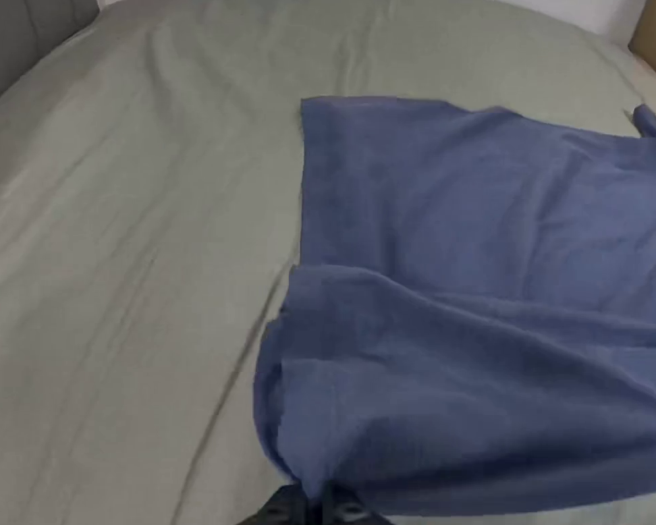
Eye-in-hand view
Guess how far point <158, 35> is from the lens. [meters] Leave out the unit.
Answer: 0.506
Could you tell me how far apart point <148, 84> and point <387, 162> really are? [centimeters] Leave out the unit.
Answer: 29.7
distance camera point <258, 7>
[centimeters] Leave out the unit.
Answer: 57.6
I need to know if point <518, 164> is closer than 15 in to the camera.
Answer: Yes.
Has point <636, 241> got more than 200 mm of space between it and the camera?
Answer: Yes.
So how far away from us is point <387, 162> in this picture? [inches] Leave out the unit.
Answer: 11.3
